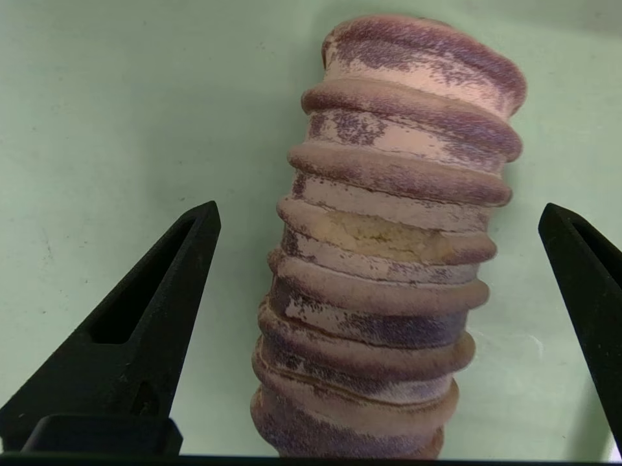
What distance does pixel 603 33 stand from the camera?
127mm

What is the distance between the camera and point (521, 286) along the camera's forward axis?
148mm

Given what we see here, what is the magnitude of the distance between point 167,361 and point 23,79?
0.13 metres

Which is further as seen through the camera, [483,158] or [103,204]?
[103,204]

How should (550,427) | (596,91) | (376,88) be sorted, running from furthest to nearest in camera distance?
(550,427) > (596,91) > (376,88)

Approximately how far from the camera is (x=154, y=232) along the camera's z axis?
0.16 m

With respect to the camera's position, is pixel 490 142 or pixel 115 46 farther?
pixel 115 46

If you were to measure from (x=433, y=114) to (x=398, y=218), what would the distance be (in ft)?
0.09

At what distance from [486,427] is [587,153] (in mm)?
111

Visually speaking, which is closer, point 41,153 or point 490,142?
point 490,142

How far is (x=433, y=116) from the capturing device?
0.325 feet

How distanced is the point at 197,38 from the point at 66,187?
74mm

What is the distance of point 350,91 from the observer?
0.10 meters

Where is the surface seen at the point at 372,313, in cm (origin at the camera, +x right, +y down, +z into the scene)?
(1.7, 2.2, 11.2)

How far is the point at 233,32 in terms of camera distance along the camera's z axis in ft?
0.47

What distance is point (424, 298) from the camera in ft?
0.36

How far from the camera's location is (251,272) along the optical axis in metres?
0.16

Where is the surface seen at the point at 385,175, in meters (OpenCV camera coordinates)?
(0.018, -0.014, 0.102)

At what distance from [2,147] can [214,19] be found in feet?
0.30

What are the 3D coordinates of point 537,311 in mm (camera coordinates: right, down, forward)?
(84, 29, 149)

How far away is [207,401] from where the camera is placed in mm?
174

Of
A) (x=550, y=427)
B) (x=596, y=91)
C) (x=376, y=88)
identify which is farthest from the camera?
(x=550, y=427)

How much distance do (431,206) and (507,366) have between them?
89 millimetres
